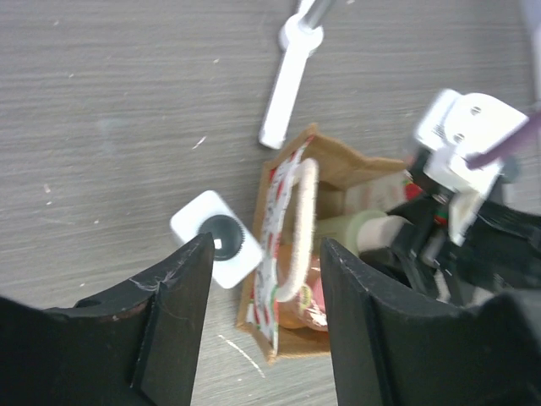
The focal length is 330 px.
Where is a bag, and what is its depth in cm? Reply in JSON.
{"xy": [356, 182], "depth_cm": 42.1}
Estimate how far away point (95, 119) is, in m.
0.408
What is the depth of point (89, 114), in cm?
40.7
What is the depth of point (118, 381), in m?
0.063
